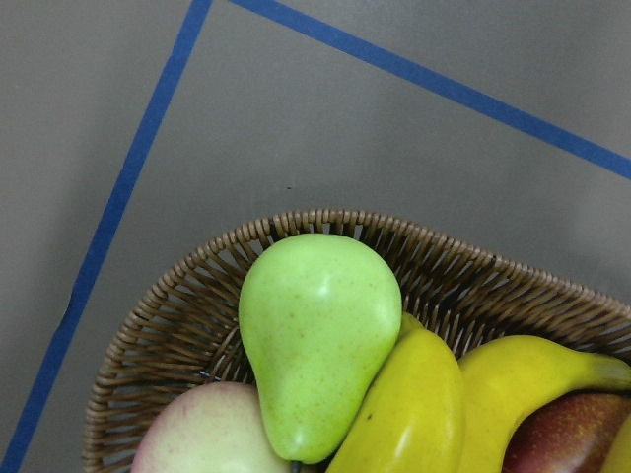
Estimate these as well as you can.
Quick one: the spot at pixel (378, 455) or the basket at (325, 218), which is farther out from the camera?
the basket at (325, 218)

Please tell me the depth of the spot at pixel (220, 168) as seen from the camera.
approx. 245mm

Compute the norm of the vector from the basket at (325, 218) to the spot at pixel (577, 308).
approx. 126mm

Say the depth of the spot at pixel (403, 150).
approx. 246mm

